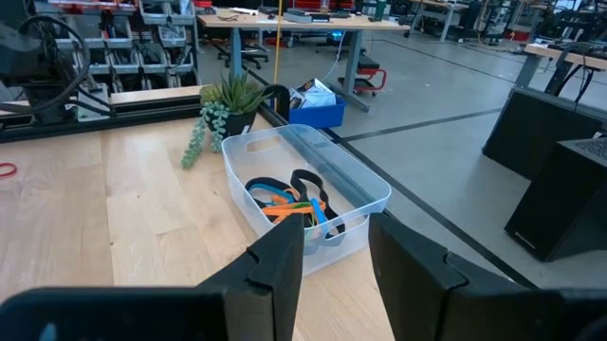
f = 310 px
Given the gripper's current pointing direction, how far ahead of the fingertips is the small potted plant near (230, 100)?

About 427 mm, forward only.

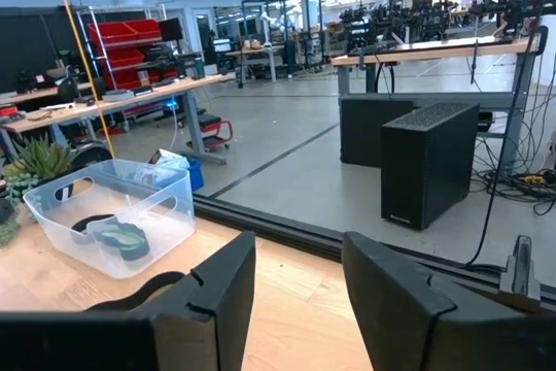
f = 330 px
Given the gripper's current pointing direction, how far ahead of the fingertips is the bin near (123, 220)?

About 210 mm, forward only.

